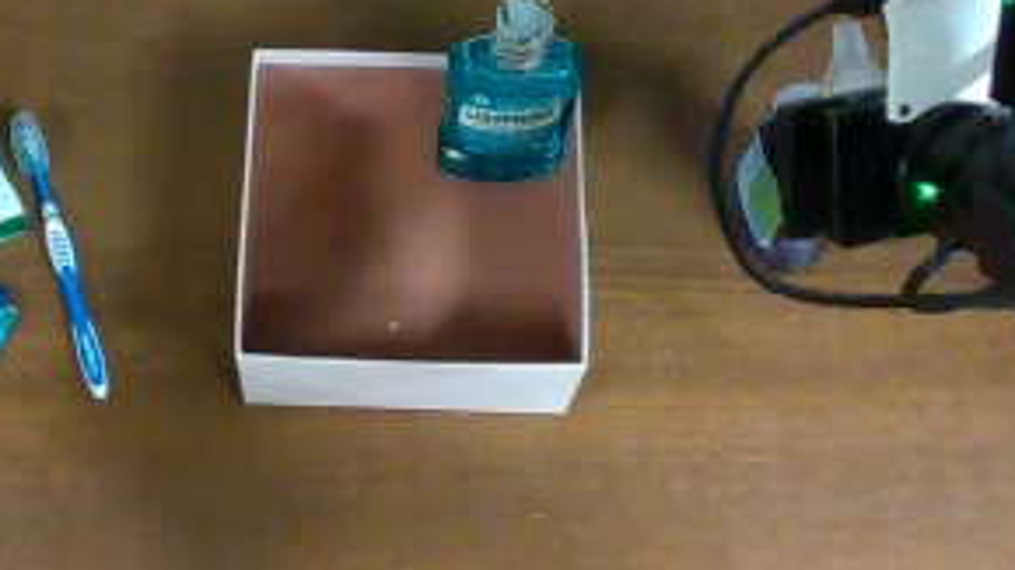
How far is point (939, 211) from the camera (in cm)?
68.0
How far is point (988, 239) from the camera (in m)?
0.590
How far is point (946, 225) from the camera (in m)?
0.683
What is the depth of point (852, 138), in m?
0.714
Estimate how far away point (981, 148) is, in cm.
65.8
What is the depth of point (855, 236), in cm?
72.7
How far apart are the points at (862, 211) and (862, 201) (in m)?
0.005
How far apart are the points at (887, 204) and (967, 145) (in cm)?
6.4
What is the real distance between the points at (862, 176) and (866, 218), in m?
0.020
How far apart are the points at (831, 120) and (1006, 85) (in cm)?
9.7
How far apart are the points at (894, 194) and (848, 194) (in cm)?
2.0
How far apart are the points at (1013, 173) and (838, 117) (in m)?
0.095
